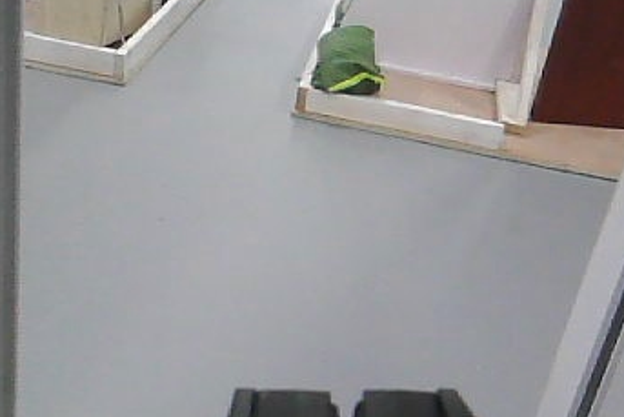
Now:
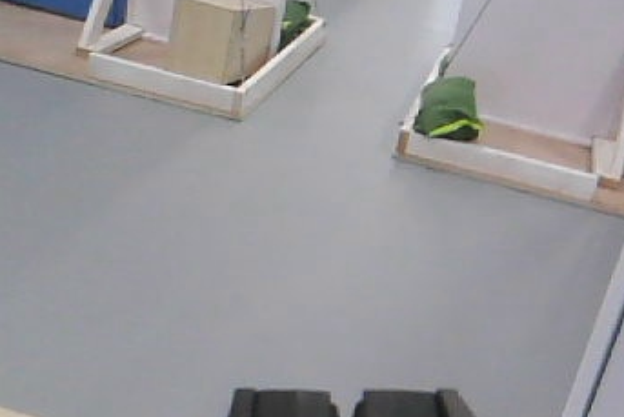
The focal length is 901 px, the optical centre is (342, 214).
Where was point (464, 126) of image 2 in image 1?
[365, 80]
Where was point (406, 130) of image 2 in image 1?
[304, 86]
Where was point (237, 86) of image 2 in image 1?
[117, 47]
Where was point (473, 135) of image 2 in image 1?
[375, 89]
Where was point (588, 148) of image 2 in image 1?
[492, 92]
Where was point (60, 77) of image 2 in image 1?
out of view
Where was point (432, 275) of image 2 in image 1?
[340, 247]
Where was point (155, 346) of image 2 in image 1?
[40, 360]
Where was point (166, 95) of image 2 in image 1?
[39, 62]
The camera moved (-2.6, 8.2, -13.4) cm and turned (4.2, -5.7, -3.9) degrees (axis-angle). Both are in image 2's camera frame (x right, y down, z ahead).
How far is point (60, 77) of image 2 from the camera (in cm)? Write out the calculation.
Same point in image 1: out of view, so can't triangulate
Depth by eye ≈ 279.6 cm
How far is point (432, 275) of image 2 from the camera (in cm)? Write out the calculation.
Same point in image 1: (340, 247)
Lens distortion: small
Without the rotation = (340, 247) rotated by (-4.2, 5.7, 3.9) degrees = (426, 317)
Shift in y = 317 - 275 = 42 px
Pixels from centre = 317 - 214 = 103 px
Depth = (focal length · move down - pixels from centre · move ahead) / shift = (901 · 8.2 - 103 · (-13.4)) / 42 = (7388.2 - (-1380.2)) / 42 = 8768.4 / 42 = 208.8 cm
